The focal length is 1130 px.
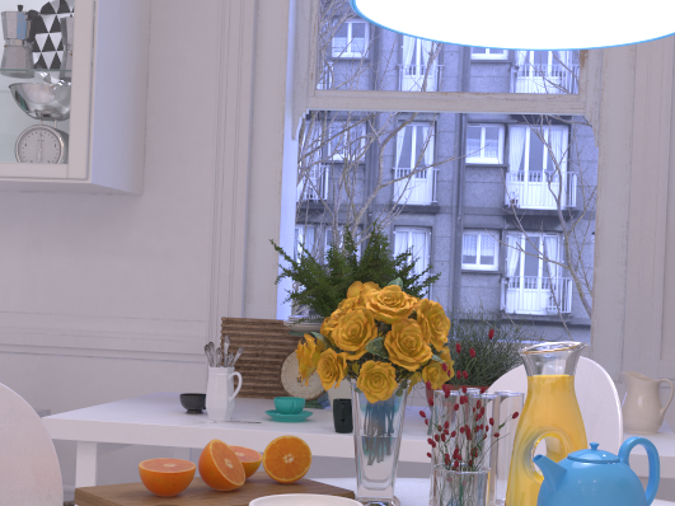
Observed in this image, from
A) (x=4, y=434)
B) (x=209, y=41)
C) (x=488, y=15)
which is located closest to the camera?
(x=4, y=434)

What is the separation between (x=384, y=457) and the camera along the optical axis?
5.44 ft

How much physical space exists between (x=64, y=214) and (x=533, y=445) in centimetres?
261

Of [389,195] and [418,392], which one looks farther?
[389,195]

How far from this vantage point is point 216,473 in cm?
164

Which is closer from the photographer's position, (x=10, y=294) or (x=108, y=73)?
(x=108, y=73)

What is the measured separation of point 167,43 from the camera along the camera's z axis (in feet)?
12.5

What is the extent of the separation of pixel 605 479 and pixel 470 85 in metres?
2.51

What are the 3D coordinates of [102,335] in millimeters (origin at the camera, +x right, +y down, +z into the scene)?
(-772, 272, 3790)

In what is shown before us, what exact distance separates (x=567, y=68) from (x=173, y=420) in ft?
5.77

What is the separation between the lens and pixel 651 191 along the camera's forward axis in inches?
135

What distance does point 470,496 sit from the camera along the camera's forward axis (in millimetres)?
1396

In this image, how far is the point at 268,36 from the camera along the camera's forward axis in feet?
12.3

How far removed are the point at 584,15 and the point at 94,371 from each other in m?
2.34

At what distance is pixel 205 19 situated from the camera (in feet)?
12.4

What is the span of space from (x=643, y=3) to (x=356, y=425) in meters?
0.89

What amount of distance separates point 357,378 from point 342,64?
93.8 inches

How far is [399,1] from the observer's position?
6.47ft

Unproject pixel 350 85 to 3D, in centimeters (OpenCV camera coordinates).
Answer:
(4, -56, 381)

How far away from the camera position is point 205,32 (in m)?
3.77

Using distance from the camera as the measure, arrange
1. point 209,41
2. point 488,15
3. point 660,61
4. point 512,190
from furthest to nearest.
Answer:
1. point 512,190
2. point 209,41
3. point 660,61
4. point 488,15

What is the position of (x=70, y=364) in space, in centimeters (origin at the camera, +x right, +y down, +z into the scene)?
(-88, 37, 383)

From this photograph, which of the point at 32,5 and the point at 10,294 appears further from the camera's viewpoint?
the point at 10,294
